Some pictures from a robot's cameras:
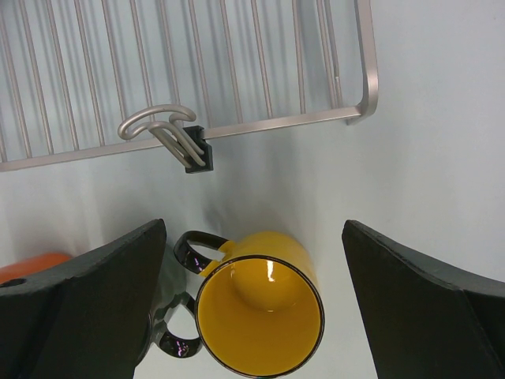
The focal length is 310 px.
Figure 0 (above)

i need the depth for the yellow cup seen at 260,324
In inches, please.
10.3 inches
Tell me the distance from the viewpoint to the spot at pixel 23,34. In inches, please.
11.7 inches
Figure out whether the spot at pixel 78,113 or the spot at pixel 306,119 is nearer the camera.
the spot at pixel 306,119
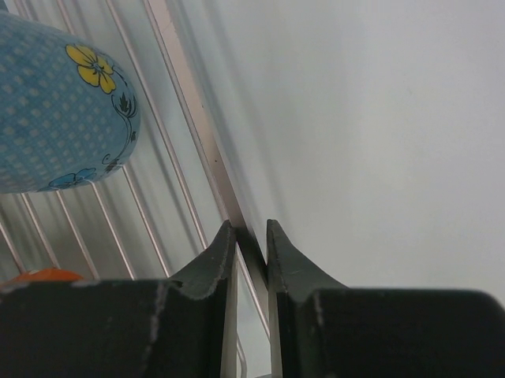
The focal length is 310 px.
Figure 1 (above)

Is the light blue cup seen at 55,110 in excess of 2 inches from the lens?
yep
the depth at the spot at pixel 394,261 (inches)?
9.1 inches
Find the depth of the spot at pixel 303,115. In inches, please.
8.6 inches
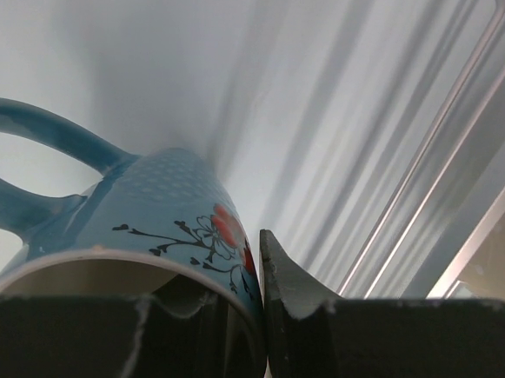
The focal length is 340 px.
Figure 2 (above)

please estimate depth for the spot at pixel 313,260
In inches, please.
9.1 inches
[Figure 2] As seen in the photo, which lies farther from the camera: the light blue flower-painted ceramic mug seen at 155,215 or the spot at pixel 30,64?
the spot at pixel 30,64
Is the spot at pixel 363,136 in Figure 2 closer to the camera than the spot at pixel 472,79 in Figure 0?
yep
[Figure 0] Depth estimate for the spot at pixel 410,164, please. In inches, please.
10.3 inches
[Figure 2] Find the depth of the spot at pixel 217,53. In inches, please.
6.8 inches
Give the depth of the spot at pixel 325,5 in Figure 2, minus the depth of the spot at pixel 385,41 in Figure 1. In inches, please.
-1.6 inches
